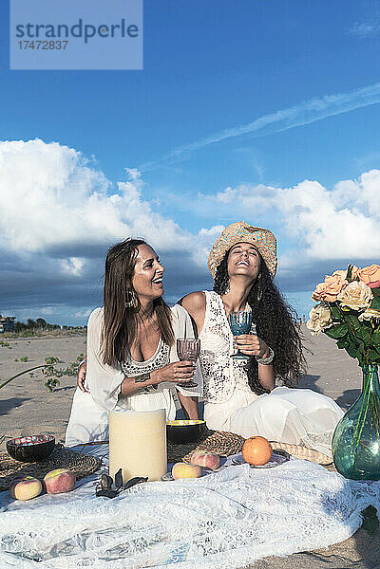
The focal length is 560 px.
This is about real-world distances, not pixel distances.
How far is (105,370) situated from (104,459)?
985 millimetres

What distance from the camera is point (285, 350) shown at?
16.3ft

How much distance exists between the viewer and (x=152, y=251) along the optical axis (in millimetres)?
3967

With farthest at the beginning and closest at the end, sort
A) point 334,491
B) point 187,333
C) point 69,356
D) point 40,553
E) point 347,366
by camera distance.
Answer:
point 69,356 → point 347,366 → point 187,333 → point 334,491 → point 40,553

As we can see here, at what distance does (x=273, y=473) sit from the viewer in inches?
97.9

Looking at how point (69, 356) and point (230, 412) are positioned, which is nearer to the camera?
point (230, 412)

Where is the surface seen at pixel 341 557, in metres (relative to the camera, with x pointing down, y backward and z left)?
(1.20, -2.45, -0.66)

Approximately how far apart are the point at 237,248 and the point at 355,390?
4.20m

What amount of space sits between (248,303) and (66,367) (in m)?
8.13

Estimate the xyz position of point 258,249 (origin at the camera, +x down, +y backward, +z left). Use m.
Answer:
(-0.30, -4.88, -0.60)

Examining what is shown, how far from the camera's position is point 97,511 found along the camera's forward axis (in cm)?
210

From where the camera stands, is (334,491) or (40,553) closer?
(40,553)

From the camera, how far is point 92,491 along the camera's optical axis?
7.48 ft

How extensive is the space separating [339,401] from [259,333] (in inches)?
106

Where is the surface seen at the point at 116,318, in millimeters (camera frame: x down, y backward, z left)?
(226, -3756, 494)

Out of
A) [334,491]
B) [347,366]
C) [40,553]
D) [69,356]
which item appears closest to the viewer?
[40,553]

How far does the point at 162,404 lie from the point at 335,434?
1.34m

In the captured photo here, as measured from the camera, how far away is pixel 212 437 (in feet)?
9.39

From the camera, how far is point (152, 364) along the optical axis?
388 centimetres

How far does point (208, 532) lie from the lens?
7.25ft

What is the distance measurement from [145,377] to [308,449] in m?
1.12

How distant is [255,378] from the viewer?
4.64 metres

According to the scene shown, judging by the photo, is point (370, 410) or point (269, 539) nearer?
point (269, 539)
